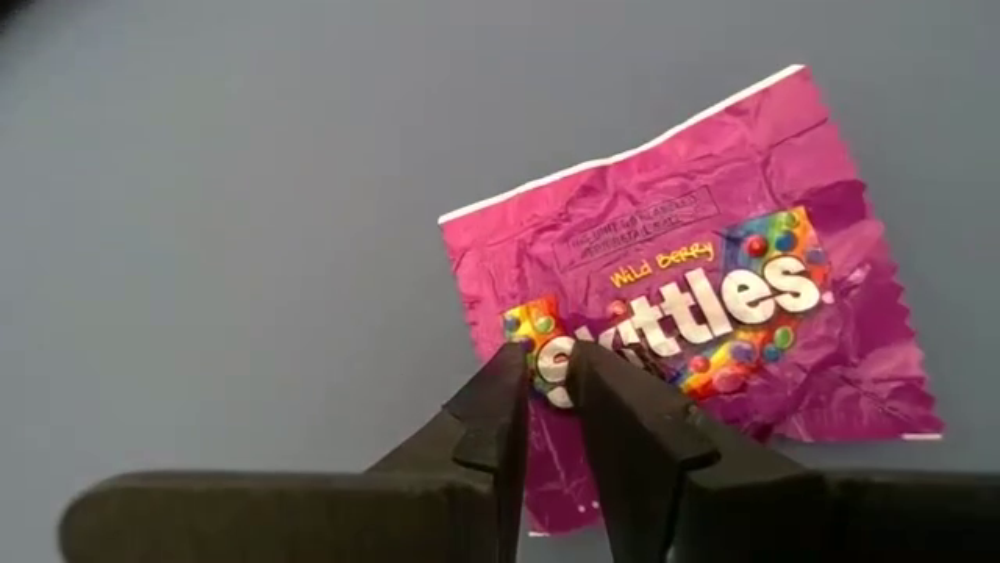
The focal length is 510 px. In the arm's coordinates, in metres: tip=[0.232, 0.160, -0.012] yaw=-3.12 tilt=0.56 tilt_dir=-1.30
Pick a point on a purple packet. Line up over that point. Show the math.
Purple packet: at (689, 338)
Where the gripper would land: (550, 374)
Gap right in the image ≈ 0.028 m
Gap up in the image ≈ 0.006 m
Image right, in the arm's axes = (cos(yaw), sin(yaw)) = (cos(-3.12), sin(-3.12)) = (-1.000, -0.022)
Image up, in the arm's axes = (-sin(yaw), cos(yaw)) = (0.022, -1.000)
Move = gap right * image right + gap up * image up = 0.028 * (-1.000, -0.022) + 0.006 * (0.022, -1.000) = (-0.028, -0.007) m
Goal = tip + move = (0.232, 0.160) + (-0.028, -0.007) = (0.204, 0.153) m
Length of the move = sqrt((-0.028)^2 + (-0.007)^2) = 0.029 m
Lined up before moving (within 0.02 m)? 0.029 >= 0.02, so no
